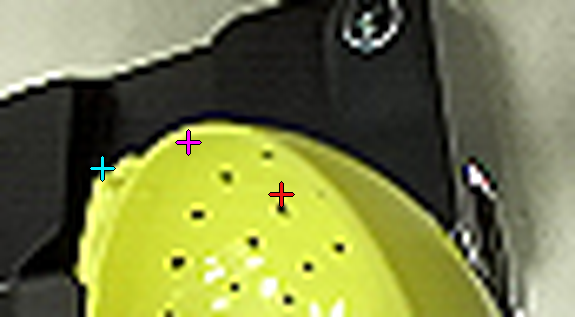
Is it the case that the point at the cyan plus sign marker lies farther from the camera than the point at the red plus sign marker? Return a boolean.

true

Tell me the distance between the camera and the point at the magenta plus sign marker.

about 0.177 m

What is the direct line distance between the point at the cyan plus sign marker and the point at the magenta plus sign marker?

about 0.553 m

